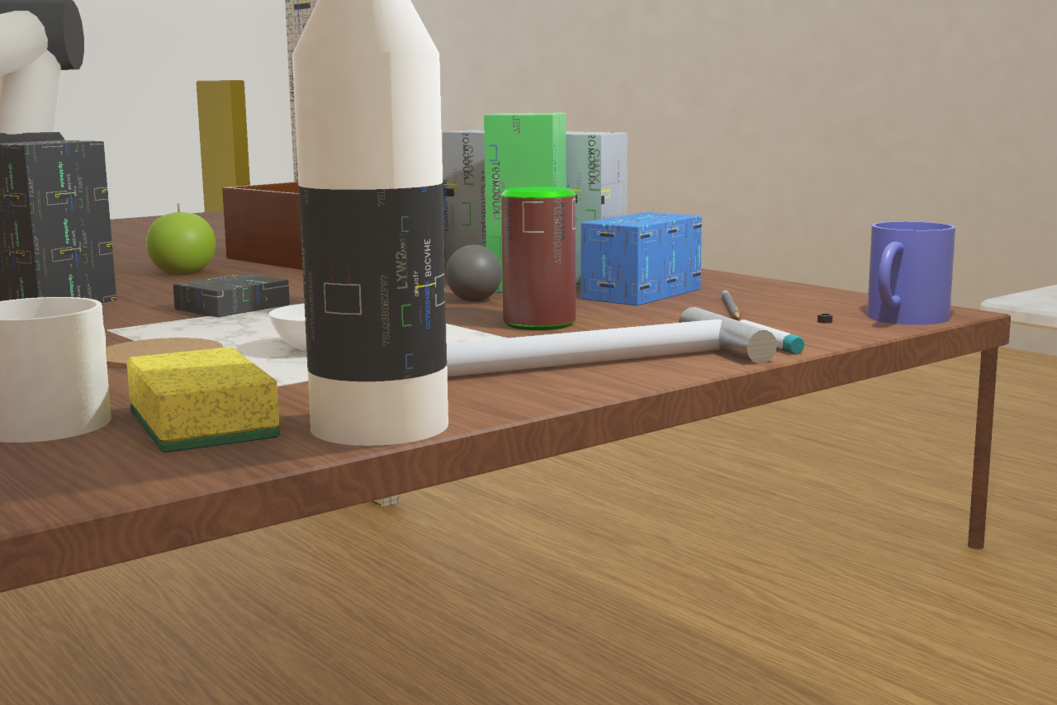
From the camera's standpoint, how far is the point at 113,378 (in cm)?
93.5

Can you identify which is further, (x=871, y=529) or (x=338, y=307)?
(x=871, y=529)

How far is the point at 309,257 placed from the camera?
0.75 metres

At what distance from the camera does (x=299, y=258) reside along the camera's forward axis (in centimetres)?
147.4

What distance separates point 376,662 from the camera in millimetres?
1866

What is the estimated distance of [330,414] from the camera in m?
0.76

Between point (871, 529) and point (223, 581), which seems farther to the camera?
point (871, 529)

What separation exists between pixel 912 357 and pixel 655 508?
4.910 ft

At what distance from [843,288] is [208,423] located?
12.952ft

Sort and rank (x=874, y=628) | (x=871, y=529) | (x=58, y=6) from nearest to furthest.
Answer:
(x=58, y=6)
(x=874, y=628)
(x=871, y=529)

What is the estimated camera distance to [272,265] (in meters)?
1.51

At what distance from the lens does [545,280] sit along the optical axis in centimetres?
108.7

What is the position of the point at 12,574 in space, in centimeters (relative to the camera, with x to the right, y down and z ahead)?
(-25.6, 11.0, 61.5)

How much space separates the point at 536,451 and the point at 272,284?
1.619ft

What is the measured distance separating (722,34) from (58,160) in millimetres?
3861

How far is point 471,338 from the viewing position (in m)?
1.07

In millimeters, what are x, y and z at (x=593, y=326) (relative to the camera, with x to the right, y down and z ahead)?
(58, -23, 1116)

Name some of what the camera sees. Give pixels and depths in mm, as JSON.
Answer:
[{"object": "box", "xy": [231, 295], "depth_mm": 1181}, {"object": "can", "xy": [538, 257], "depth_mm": 1083}]
